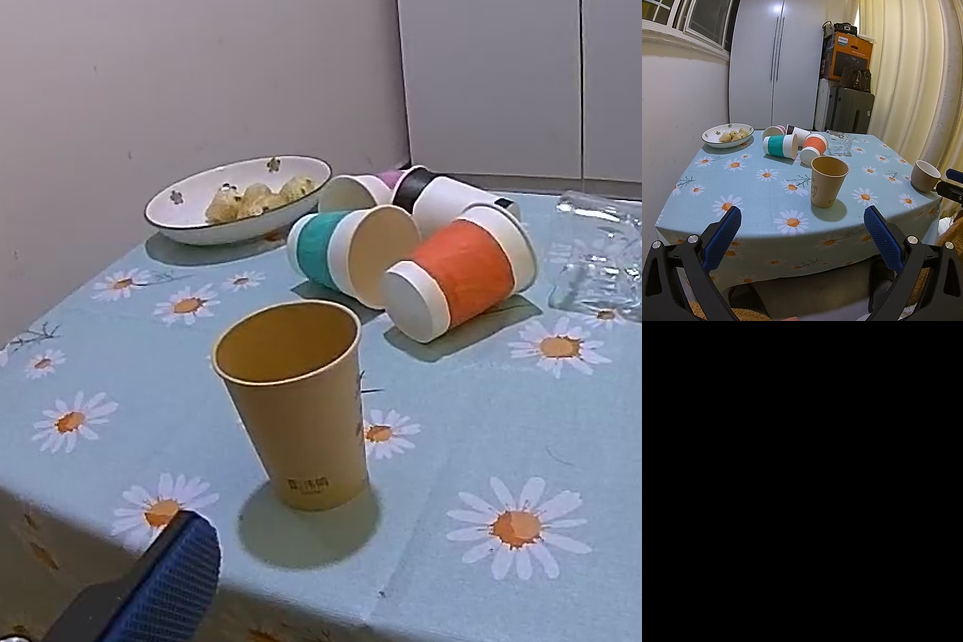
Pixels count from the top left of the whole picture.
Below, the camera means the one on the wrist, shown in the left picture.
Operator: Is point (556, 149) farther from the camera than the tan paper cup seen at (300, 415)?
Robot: yep
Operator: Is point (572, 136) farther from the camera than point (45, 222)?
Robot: yep
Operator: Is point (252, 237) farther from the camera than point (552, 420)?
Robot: yep
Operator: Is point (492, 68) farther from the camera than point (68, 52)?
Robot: yep
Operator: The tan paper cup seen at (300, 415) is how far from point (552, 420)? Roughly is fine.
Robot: Going straight from point (552, 420) to the tan paper cup seen at (300, 415) covers 151 millimeters.
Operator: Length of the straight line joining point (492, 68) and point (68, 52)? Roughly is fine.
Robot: Between point (492, 68) and point (68, 52), the distance is 1170 millimeters.
